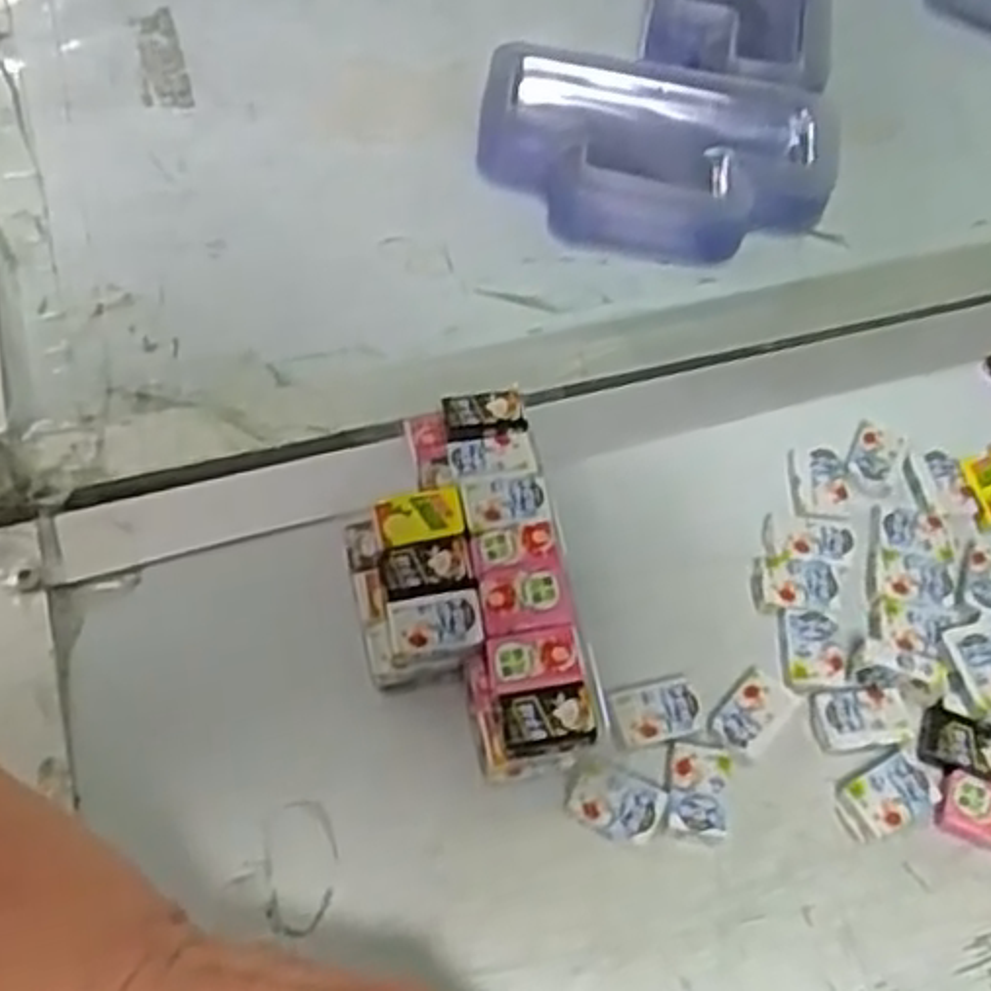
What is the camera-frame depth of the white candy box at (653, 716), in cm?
34.4
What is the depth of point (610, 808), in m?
0.326
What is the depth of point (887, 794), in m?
0.334
